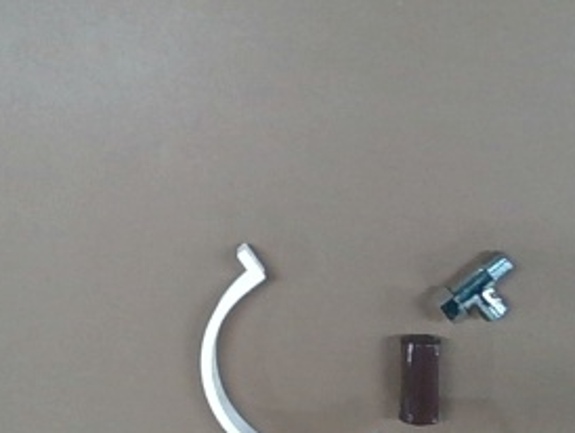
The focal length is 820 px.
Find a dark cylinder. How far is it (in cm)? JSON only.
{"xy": [418, 400], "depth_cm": 58.3}
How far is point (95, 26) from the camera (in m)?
0.590
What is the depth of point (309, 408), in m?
0.619
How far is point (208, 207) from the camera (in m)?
0.602
